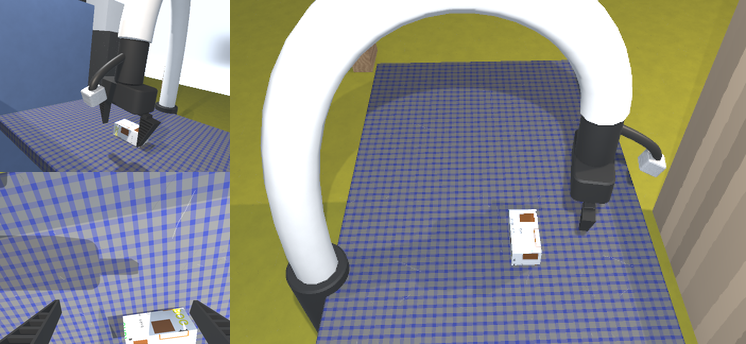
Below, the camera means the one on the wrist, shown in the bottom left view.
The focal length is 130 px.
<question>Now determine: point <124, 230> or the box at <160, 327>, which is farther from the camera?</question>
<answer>box at <160, 327></answer>
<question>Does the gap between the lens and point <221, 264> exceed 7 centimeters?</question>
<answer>Yes.</answer>
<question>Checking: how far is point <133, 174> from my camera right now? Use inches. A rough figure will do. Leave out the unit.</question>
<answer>5</answer>
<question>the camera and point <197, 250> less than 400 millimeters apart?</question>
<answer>Yes.</answer>
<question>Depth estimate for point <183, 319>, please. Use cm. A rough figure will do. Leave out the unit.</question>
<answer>16</answer>
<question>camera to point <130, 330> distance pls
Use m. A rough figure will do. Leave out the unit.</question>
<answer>0.16</answer>
